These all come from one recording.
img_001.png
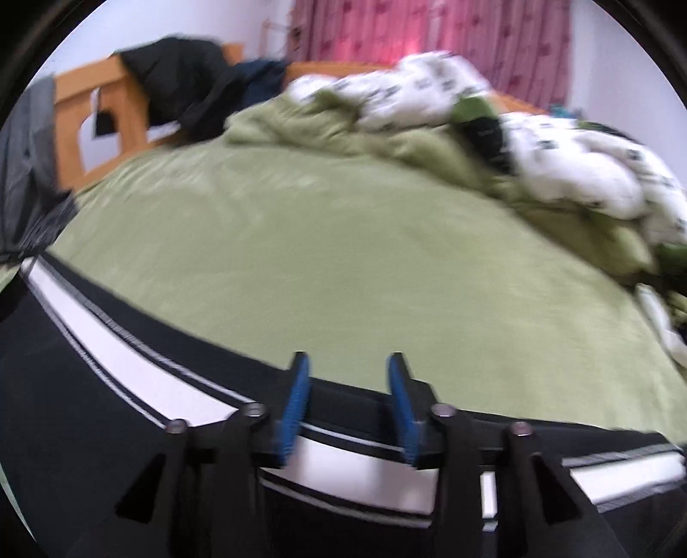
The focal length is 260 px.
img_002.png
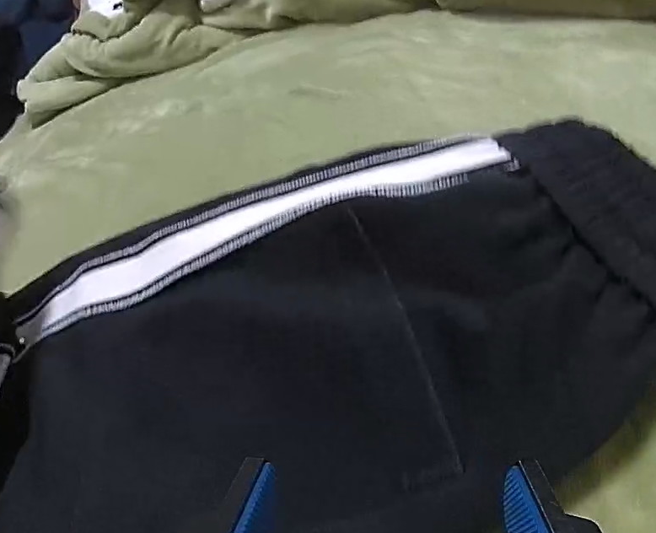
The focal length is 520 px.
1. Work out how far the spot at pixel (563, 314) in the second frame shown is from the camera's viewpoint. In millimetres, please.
184 mm.
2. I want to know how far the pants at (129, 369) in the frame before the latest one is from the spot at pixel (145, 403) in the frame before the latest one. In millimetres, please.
34 mm.
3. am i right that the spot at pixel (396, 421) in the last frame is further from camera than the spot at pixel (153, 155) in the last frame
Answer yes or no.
No.
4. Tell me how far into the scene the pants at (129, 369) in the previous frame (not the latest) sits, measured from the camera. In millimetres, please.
136 mm.
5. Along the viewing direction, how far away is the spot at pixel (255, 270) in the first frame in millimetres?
242 mm.
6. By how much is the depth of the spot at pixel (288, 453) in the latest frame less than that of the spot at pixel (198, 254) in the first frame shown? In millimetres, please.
61 mm.
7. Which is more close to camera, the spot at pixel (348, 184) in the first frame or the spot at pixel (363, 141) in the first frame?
The spot at pixel (348, 184) in the first frame.
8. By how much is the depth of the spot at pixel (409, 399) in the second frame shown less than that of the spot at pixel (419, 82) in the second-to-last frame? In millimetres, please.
225 mm.
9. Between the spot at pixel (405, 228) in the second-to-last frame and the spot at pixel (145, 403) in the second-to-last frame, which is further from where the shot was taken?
The spot at pixel (405, 228) in the second-to-last frame.
